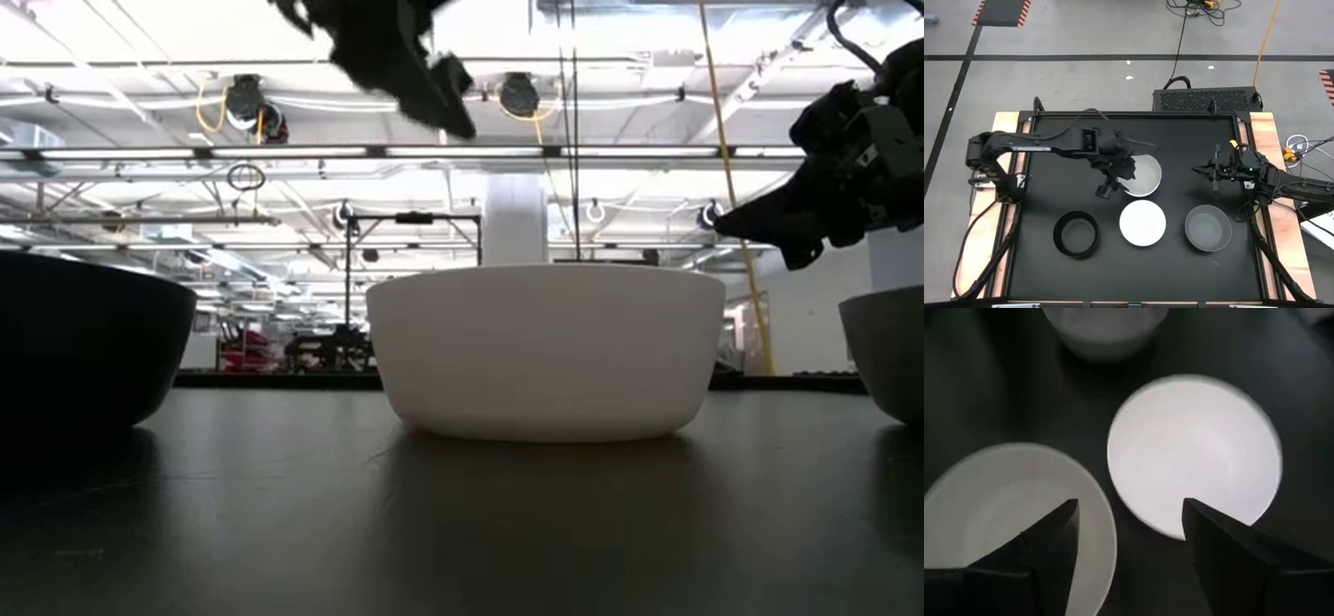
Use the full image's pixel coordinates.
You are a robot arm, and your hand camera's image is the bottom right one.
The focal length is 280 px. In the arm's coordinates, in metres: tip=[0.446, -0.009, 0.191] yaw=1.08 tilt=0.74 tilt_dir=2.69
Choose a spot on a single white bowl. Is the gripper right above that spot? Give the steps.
Single white bowl: pixel (1195, 454)
Spot straight below the gripper: (1125, 553)
Error right in the image ≈ 0.081 m
Error up in the image ≈ 0.103 m
Image right, in the arm's axes = (cos(yaw), sin(yaw)) = (cos(1.08), sin(1.08)) = (0.471, 0.882)
Image up, in the arm's axes = (-sin(yaw), cos(yaw)) = (-0.882, 0.471)
Move = error right × image right + error up × image up = 0.081 × (0.471, 0.882) + 0.103 × (-0.882, 0.471) = (-0.053, 0.120) m
Goal = tip + move = (0.446, -0.009) + (-0.053, 0.120) = (0.393, 0.111) m
Distance to move = √((-0.053)² + 0.120²) = 0.131 m
Lined up (within 0.02 m)? 0.131 ≥ 0.02, so no
